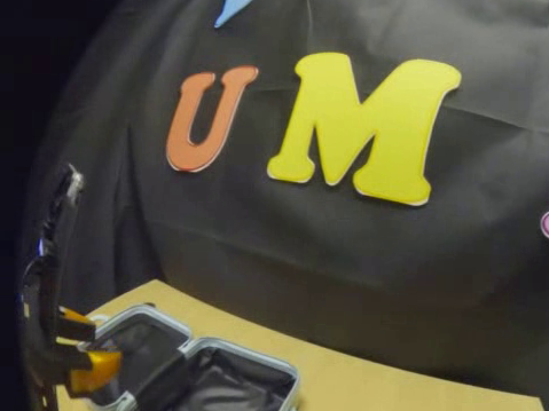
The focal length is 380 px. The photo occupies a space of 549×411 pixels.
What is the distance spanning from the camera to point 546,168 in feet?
1.796

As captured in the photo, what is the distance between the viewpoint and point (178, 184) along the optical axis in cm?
98.6

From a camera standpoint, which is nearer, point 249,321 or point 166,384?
point 166,384

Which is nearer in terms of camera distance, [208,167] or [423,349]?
[423,349]

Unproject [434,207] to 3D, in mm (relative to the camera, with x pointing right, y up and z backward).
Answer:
(289, 1, -646)

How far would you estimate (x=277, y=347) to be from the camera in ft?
2.509

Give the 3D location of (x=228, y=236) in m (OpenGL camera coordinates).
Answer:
(-0.108, -0.074, -0.890)

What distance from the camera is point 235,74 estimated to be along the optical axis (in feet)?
2.936

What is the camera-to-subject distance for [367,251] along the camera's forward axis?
2.325 ft

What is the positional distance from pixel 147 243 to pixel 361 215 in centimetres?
66.4

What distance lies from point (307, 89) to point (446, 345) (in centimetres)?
67.7

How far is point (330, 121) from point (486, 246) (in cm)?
41.9

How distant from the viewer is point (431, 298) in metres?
0.650

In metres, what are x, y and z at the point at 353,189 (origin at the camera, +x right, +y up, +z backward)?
(0.153, 0.035, -0.732)

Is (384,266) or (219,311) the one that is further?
(219,311)

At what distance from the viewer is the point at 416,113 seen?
26.56 inches

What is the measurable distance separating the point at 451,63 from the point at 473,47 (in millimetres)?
63

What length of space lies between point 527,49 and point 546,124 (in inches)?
7.57

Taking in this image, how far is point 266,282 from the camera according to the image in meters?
0.828

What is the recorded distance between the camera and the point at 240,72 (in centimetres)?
88.8

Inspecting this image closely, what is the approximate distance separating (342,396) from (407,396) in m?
0.130
